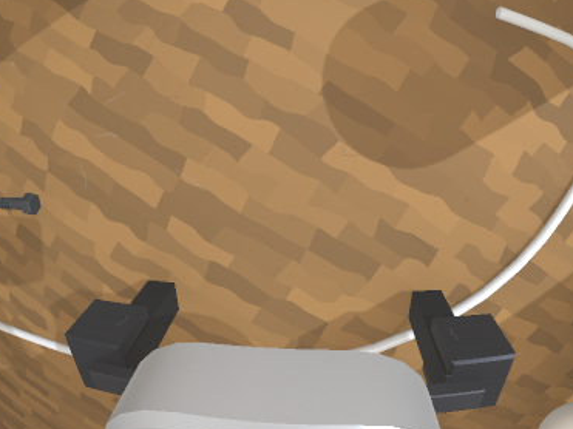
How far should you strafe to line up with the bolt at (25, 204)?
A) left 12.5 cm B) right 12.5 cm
A
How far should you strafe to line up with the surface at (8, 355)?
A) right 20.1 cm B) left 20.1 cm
B
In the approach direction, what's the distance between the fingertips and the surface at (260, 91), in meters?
0.005 m
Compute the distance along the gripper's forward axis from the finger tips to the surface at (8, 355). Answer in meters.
0.006 m
